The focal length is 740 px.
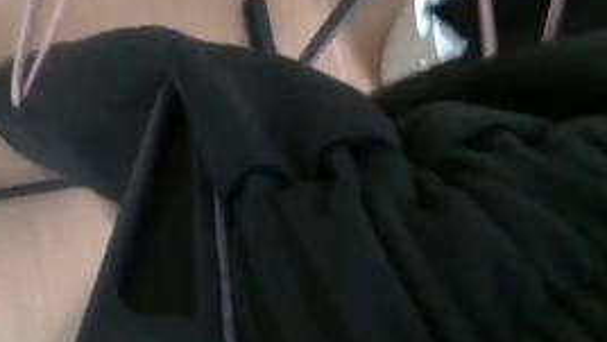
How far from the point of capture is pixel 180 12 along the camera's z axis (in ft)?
4.330

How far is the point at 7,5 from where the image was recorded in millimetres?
1251

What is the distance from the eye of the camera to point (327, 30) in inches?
36.48

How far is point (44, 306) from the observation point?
1.191 meters

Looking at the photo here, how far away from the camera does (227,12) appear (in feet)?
4.394

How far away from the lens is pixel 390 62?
1.291 metres

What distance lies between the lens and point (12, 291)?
1183 mm
